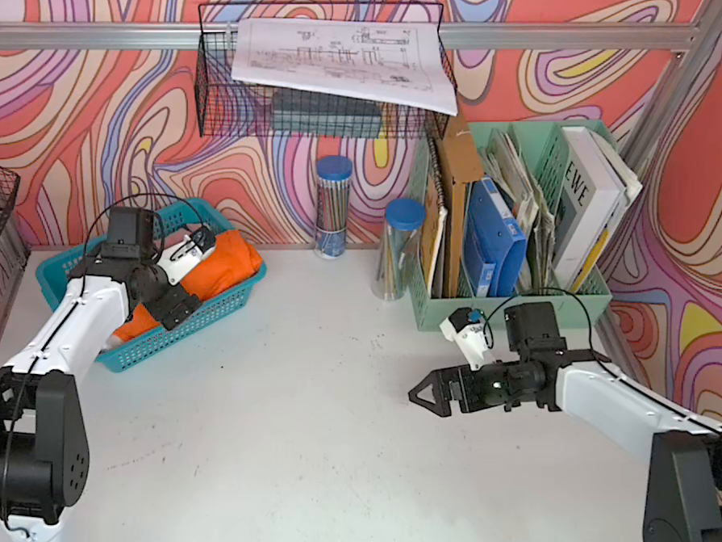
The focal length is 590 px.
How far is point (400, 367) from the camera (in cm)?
105.1
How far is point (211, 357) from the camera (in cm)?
105.6
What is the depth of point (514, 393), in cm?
78.1
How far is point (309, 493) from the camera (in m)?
0.906
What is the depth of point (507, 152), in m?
1.014
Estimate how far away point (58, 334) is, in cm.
58.3
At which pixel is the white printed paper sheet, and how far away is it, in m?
(383, 62), 0.846 m
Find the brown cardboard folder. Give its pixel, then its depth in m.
(459, 150), 0.903 m
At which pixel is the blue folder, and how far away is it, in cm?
(496, 245), 97.2 cm
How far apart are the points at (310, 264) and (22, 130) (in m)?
0.595
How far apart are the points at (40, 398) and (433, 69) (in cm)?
68.1
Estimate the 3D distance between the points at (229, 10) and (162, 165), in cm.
31.5
